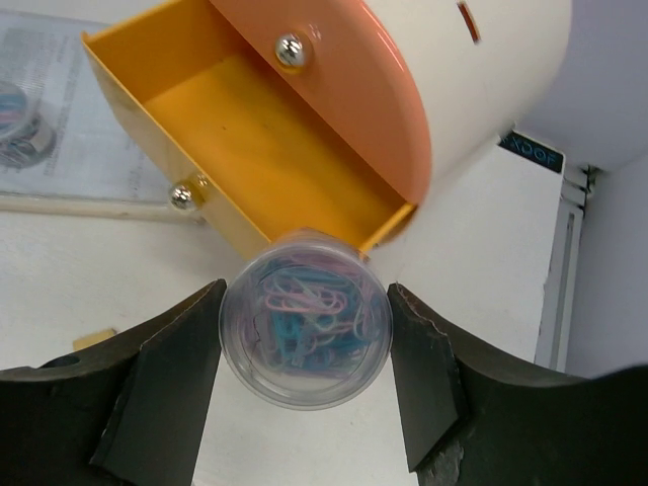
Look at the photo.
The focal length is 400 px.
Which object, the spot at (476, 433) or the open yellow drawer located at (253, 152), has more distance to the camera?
the open yellow drawer located at (253, 152)
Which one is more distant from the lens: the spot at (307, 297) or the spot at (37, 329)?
the spot at (37, 329)
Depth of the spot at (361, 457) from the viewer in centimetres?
35.0 cm
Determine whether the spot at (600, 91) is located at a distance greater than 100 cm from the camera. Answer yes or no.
no
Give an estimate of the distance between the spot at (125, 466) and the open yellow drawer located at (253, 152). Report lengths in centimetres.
27.4 cm
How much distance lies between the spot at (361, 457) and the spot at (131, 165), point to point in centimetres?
35.6 cm
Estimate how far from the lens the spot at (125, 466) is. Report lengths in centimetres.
7.4 cm
